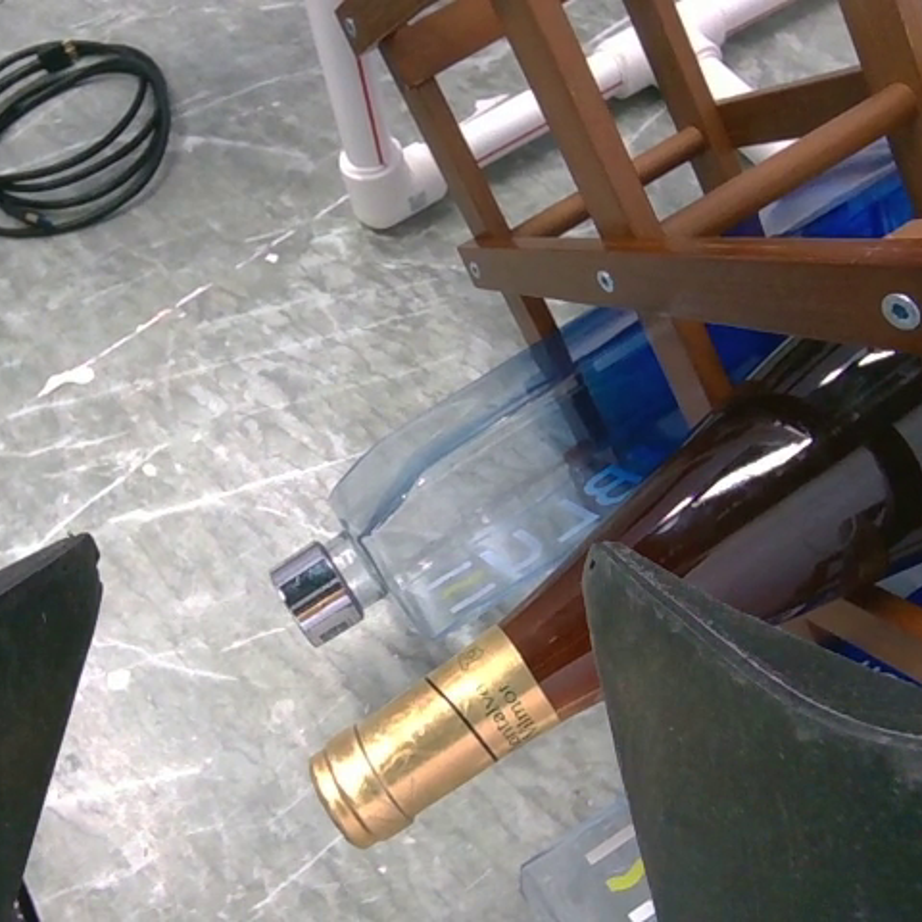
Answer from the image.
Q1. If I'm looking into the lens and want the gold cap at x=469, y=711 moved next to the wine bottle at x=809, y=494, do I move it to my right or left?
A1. left

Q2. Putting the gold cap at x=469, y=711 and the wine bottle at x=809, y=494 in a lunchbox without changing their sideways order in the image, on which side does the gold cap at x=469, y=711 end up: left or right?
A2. left

